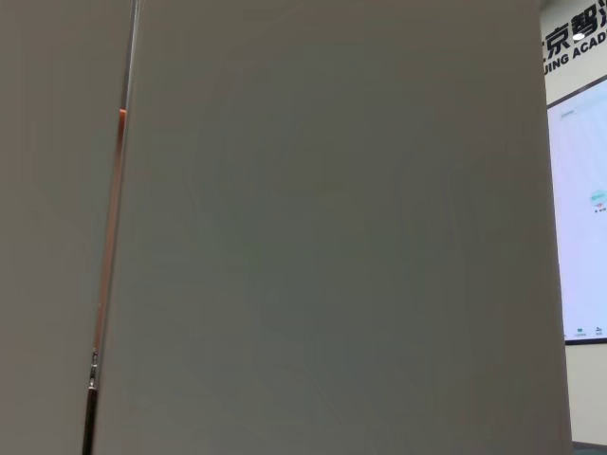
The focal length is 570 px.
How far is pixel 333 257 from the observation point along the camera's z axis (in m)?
0.411

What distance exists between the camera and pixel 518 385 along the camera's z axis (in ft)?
1.511

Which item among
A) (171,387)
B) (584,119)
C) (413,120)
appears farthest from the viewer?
(584,119)

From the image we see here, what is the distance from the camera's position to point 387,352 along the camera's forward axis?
0.419 meters

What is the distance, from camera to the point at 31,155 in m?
0.371

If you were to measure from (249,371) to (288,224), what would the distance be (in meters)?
0.104

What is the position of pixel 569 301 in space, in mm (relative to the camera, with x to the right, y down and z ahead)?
(2163, 608, 4832)

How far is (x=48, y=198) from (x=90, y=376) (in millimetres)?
117

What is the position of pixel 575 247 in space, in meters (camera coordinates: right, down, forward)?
(2.217, 0.158, 4.846)

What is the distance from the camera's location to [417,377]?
427mm

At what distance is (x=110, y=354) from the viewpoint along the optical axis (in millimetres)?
370

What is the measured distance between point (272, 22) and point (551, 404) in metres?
0.376

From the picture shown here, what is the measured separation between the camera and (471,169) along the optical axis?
0.454 meters

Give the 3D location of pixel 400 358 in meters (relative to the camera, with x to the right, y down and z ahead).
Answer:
(0.067, 0.095, 0.422)

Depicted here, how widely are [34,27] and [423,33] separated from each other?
276 millimetres

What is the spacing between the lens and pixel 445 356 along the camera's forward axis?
436mm

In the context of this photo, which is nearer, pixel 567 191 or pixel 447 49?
pixel 447 49

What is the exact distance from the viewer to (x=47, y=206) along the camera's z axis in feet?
1.216

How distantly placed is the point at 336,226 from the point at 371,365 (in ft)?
0.340

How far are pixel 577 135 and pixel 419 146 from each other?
16.645 ft

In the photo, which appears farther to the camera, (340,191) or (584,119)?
(584,119)

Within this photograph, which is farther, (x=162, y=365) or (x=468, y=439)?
(x=468, y=439)

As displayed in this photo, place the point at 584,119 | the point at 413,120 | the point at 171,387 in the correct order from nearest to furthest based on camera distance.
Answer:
the point at 171,387
the point at 413,120
the point at 584,119
